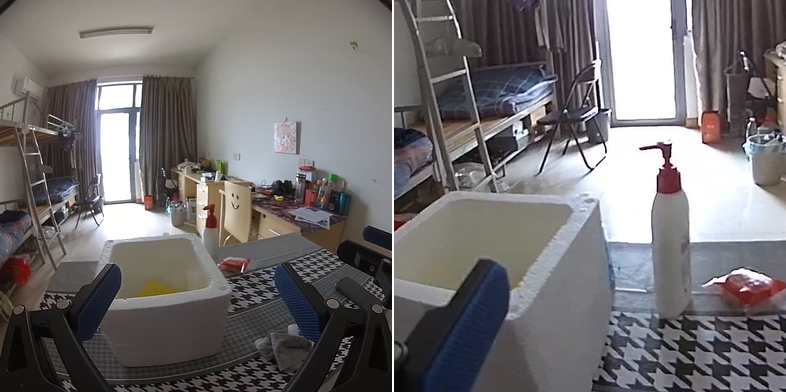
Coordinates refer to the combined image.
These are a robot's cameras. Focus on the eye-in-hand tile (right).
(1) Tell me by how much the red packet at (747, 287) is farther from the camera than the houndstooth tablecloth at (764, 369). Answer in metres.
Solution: 0.09 metres
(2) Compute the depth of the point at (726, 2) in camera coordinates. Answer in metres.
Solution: 3.28 metres
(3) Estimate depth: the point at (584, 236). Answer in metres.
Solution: 0.35 metres
